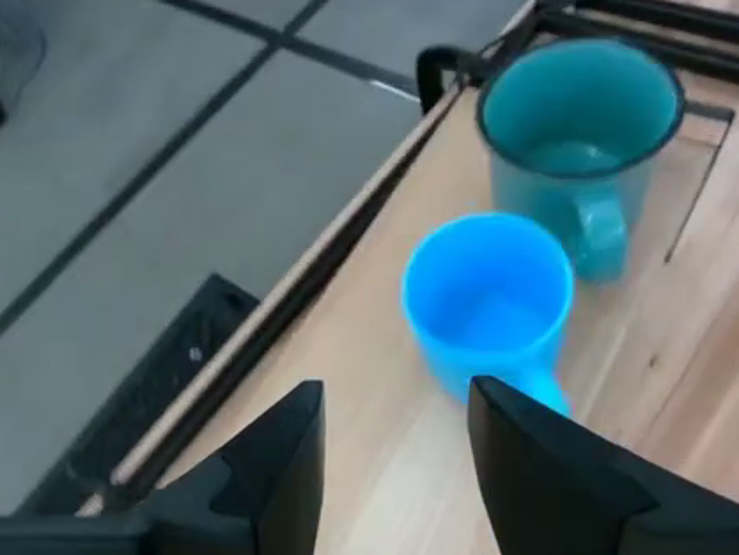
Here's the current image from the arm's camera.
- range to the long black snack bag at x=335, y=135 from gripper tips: No long black snack bag in this image.
